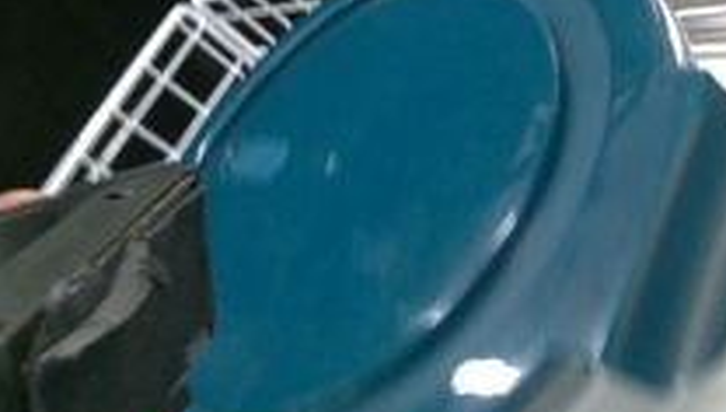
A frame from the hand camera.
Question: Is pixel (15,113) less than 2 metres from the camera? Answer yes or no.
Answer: Yes

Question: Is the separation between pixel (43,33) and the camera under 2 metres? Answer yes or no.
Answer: Yes

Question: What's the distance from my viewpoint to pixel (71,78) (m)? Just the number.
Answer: 1.20

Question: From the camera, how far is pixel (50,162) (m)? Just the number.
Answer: 1.21

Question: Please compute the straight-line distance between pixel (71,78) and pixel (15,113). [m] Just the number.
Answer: 0.09

